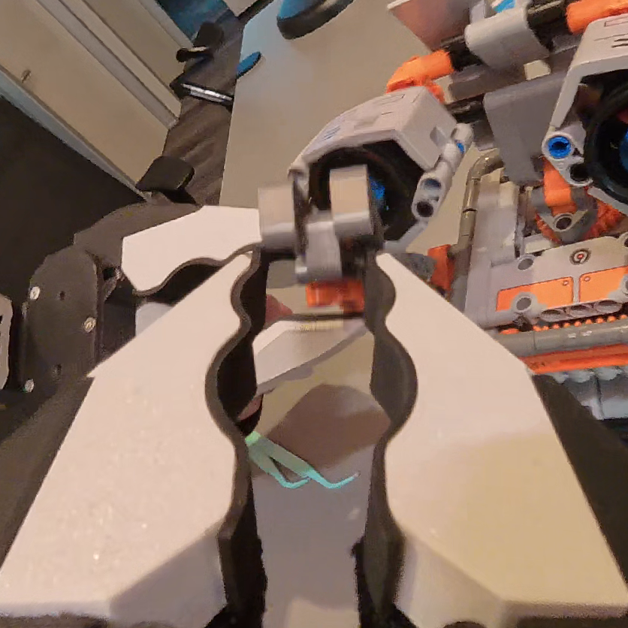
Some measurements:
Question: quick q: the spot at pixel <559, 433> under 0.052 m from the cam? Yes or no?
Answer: No

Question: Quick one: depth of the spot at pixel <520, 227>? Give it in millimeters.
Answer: ~210 mm

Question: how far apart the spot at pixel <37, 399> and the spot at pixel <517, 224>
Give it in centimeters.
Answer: ~19.8 cm

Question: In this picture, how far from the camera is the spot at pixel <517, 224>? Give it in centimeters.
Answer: ~21.2 cm

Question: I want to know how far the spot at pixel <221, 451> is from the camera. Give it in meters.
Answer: ~0.080 m

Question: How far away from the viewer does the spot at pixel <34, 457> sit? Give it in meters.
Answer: ~0.079 m

